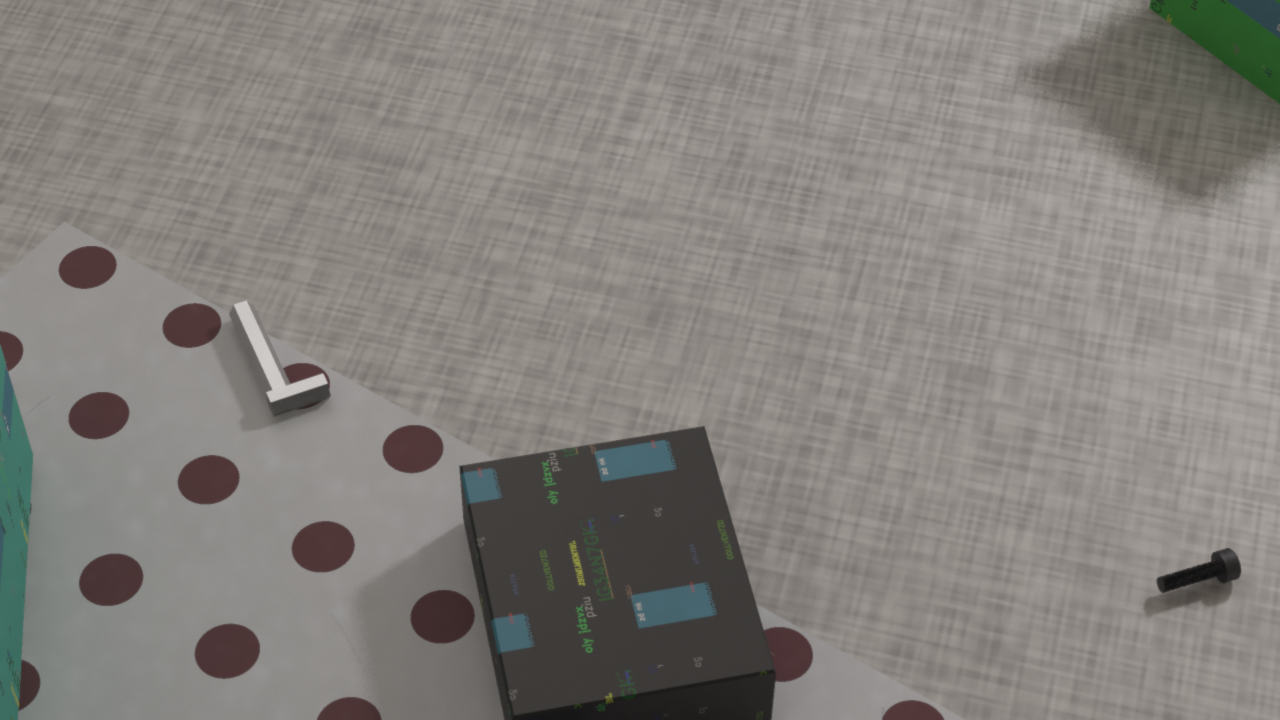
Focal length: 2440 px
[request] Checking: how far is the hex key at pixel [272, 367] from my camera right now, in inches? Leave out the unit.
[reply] 29.5
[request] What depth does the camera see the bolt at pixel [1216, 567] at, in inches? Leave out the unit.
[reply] 27.8
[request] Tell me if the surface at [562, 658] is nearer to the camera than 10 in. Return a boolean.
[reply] False
